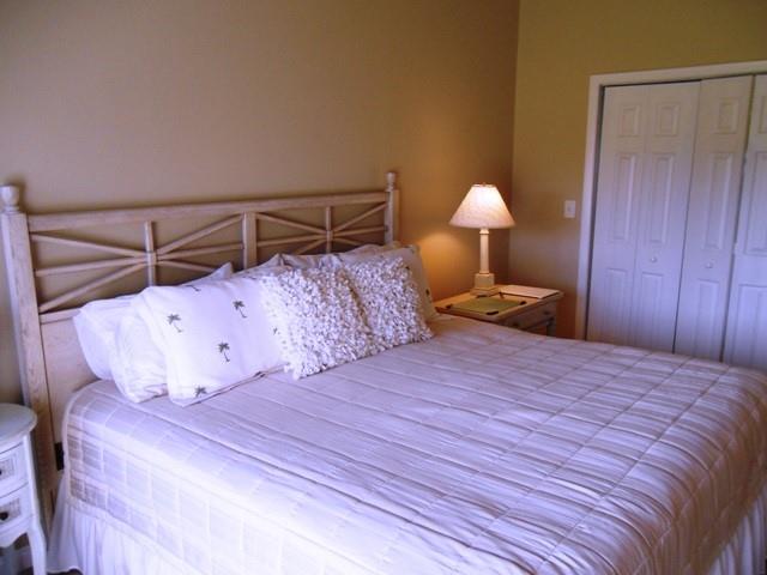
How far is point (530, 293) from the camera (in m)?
4.04
